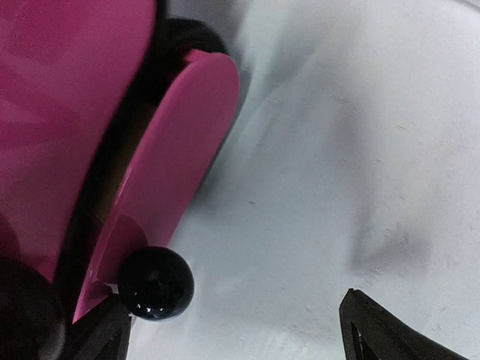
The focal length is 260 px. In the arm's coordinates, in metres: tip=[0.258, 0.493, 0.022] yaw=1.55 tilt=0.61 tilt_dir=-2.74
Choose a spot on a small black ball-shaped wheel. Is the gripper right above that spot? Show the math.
Small black ball-shaped wheel: pixel (155, 283)
Where the gripper would land: (250, 290)
Offset right in the image: about -0.020 m
Offset up in the image: about 0.017 m
Image right, in the arm's axes = (cos(yaw), sin(yaw)) = (cos(1.55), sin(1.55)) = (0.021, 1.000)
Image up, in the arm's axes = (-sin(yaw), cos(yaw)) = (-1.000, 0.021)
Move = offset right * image right + offset up * image up = -0.020 * (0.021, 1.000) + 0.017 * (-1.000, 0.021) = (-0.017, -0.020) m
Target = tip + move = (0.258, 0.493) + (-0.017, -0.020) = (0.241, 0.473) m
Distance to move = sqrt((-0.017)^2 + (-0.020)^2) = 0.026 m
Lined up (within 0.02 m)? 0.026 >= 0.02, so no
